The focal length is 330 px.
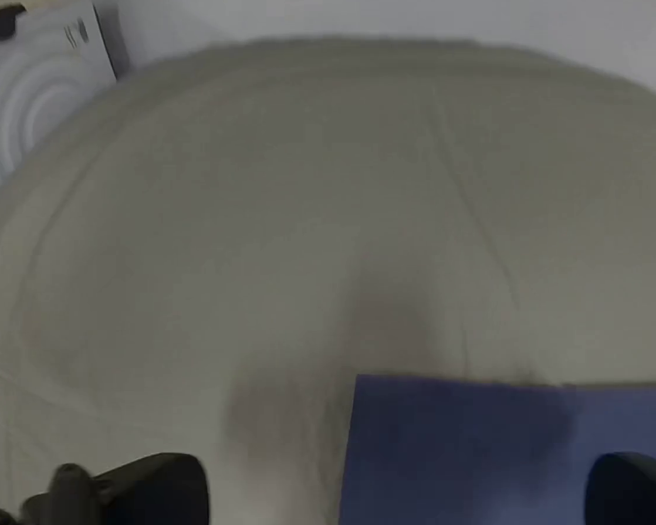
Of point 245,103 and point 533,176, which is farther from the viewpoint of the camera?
point 245,103

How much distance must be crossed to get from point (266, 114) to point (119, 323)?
254mm

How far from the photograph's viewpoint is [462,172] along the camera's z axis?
23.2 cm

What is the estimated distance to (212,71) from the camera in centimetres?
51.4

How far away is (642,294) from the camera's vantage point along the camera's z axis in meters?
0.141

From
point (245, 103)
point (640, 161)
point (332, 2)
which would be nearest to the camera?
point (640, 161)

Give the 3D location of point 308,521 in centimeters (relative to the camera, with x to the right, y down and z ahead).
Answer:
(-1.3, 9.9, 10.4)

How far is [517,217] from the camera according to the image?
19.5cm

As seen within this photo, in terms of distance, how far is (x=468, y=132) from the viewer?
0.895 ft

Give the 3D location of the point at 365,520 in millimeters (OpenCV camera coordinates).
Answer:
(9, 98, 102)

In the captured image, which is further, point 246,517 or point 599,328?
point 599,328

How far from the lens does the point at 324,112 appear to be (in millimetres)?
323

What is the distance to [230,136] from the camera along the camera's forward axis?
12.40 inches

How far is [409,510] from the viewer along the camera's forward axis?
0.101 meters

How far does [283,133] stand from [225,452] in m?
0.266

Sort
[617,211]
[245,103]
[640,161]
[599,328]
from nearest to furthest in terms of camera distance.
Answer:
[599,328] → [617,211] → [640,161] → [245,103]

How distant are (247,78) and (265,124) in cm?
19.3

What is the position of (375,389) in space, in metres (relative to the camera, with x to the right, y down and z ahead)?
(0.020, 0.055, 0.137)

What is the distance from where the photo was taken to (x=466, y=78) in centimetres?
37.7

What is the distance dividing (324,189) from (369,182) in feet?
0.106

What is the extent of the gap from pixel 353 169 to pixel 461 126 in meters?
0.124

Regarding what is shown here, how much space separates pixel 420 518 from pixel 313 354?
0.086 metres

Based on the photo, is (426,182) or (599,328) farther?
(426,182)
